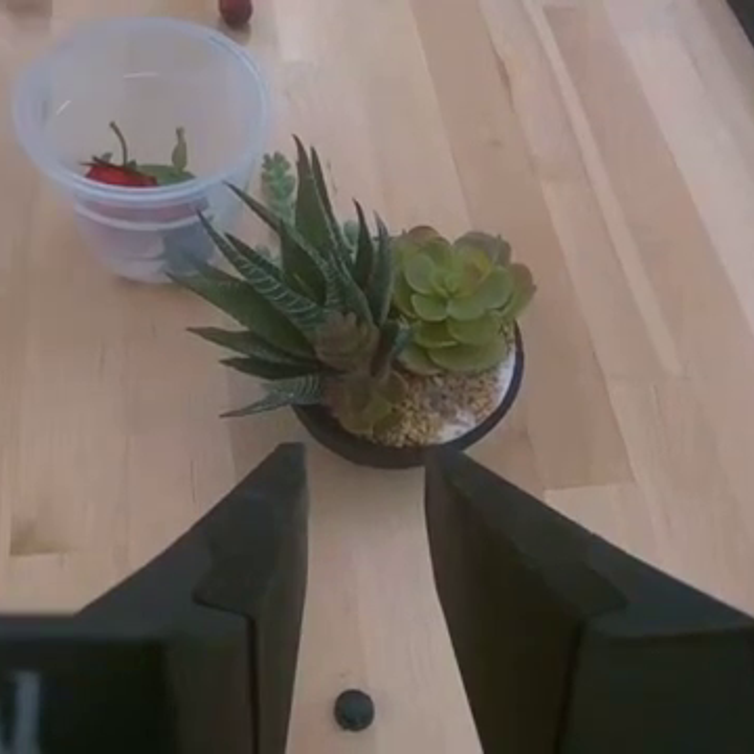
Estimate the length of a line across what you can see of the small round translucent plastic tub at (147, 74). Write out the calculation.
Real size ≈ 10.2 cm
Edge pixels: (66, 194), (257, 68)
Size in the image = √((257 − 66)² + (194 − 68)²) = 229 px
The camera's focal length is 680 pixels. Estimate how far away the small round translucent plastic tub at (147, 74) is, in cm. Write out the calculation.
Depth = focal length × real size / size in the image = 680 × 10.2 / 229 = 30.3 cm
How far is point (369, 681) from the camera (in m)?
0.268
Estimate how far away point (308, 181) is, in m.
0.233
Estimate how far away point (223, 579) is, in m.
0.063
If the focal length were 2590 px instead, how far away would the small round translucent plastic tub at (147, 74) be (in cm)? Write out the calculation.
Depth = focal length × real size / size in the image = 2590 × 10.2 / 229 = 115.4 cm
